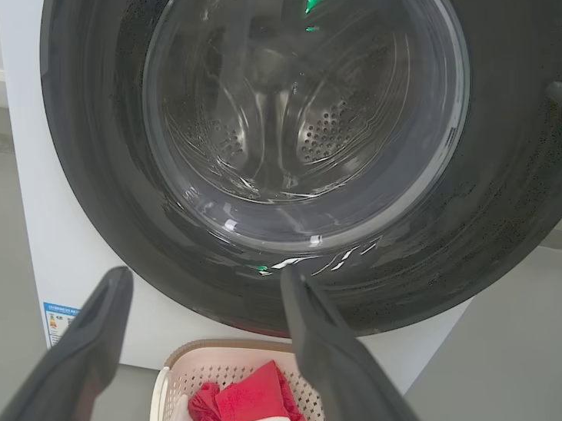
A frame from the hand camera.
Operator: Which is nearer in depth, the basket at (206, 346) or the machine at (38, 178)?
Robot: The machine.
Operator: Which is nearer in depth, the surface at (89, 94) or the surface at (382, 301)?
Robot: The surface at (89, 94).
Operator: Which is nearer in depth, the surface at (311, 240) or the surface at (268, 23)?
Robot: The surface at (268, 23).
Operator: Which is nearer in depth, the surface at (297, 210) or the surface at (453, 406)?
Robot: The surface at (297, 210).
